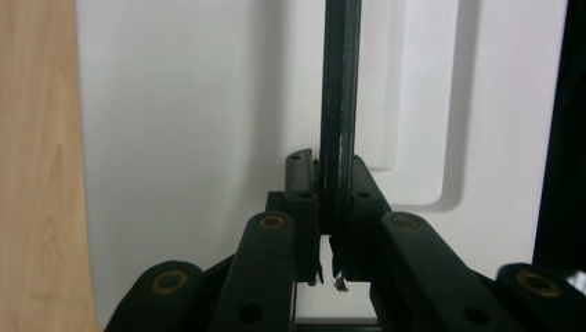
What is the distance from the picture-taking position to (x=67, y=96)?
27.8 centimetres

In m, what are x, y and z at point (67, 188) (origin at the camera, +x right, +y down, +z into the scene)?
(-0.219, 0.022, 0.288)

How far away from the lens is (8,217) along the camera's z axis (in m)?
0.289

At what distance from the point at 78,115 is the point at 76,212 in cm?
9.4

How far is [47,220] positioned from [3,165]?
0.065 metres

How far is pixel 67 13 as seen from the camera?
0.888 feet

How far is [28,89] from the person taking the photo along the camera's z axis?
27.6 centimetres

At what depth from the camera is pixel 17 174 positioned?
0.934 ft

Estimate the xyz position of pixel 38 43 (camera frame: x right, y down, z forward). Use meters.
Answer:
(-0.233, -0.112, 0.272)

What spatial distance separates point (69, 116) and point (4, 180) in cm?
8.8

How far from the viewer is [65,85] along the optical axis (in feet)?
0.910

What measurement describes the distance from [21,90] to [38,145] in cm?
5.2

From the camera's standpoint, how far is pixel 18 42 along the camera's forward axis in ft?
0.890

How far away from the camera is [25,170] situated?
11.21 inches

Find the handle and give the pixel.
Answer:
(342,104)
